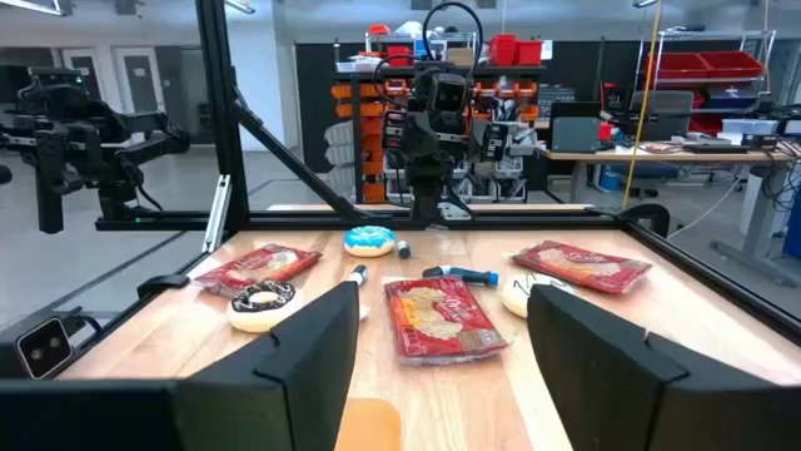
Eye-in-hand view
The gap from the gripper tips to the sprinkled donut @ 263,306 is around 38cm.
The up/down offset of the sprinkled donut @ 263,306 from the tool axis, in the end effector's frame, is 18cm down.
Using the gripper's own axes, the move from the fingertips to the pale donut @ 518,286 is 13cm right, 18cm down and 33cm forward.
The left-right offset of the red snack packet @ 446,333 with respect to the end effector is 3cm right.
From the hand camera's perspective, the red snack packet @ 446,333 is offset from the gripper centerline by 19cm down.
